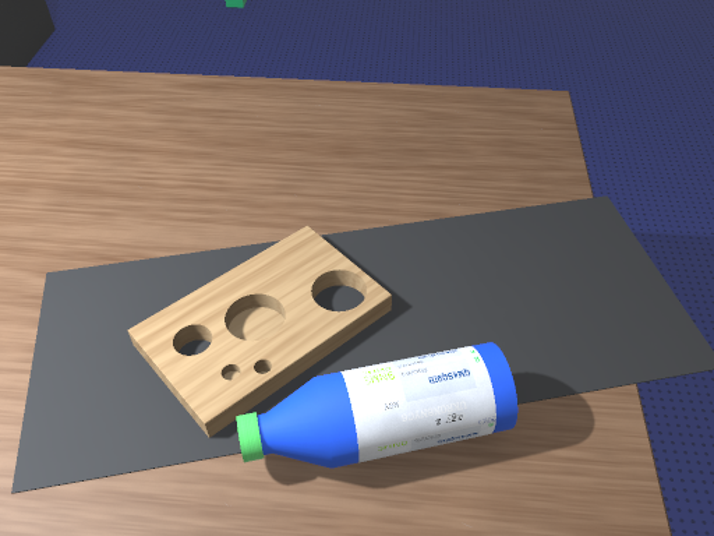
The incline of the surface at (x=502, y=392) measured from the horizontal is 40 deg.
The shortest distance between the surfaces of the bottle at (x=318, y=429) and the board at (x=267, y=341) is 2 cm.
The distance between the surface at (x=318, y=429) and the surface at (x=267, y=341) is 11 cm.
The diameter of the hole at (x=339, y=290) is 4 cm.
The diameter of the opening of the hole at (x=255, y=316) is 5 cm.
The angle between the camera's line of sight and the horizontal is 47 deg.
